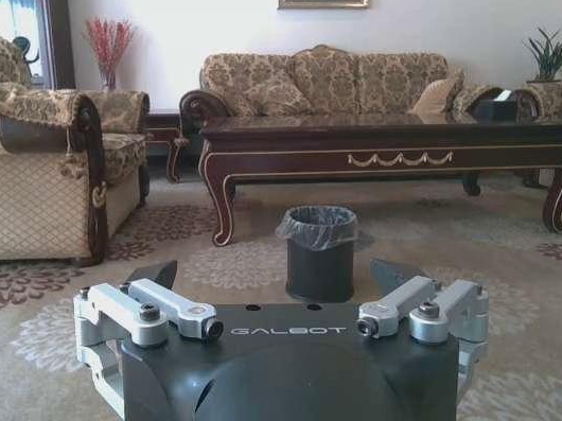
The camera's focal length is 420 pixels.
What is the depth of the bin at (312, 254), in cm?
130.4
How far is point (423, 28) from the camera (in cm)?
368.4
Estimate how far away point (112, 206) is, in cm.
181.1
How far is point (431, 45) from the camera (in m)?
3.71
